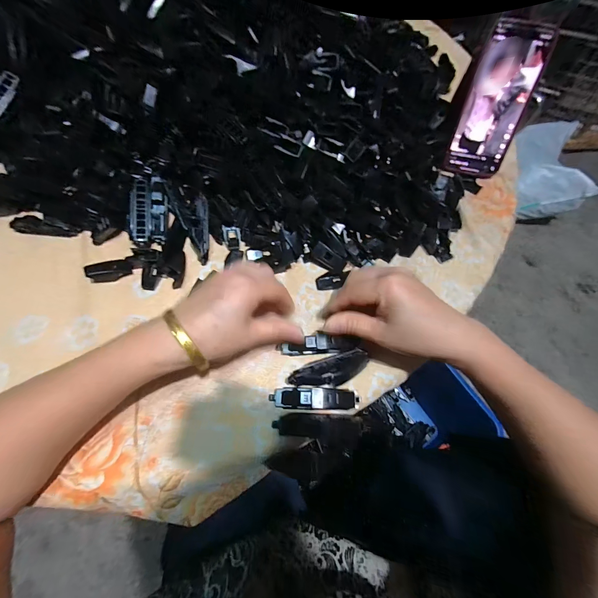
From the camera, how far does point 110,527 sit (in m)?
0.82

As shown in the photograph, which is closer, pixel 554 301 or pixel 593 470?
pixel 593 470

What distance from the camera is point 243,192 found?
33.1cm

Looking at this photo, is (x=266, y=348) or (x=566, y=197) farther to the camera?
(x=566, y=197)

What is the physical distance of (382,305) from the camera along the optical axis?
23.2 centimetres

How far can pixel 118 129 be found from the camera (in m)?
0.33

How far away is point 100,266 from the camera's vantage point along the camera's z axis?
305 mm

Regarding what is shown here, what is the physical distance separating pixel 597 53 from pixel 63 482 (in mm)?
2174

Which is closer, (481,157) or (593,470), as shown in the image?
(593,470)

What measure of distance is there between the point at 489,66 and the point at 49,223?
551 millimetres

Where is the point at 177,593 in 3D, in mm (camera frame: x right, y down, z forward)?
(-92, 221, 211)

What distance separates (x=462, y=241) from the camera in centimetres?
34.7

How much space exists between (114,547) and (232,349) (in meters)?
1.01

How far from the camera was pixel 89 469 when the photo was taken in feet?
0.78

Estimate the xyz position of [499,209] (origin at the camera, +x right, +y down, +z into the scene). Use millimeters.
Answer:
(264, -118, 371)

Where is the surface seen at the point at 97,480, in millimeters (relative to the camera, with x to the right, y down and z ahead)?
(-168, 151, 234)

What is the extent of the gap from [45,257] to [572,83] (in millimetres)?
2097

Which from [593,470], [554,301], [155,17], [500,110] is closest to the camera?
[593,470]

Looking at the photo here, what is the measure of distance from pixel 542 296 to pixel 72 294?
53.70 inches

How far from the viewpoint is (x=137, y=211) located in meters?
0.32

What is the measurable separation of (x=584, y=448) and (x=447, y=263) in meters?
0.20

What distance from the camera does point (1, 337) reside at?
0.916 ft

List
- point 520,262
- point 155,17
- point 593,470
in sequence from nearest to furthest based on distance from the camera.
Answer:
point 593,470 < point 155,17 < point 520,262
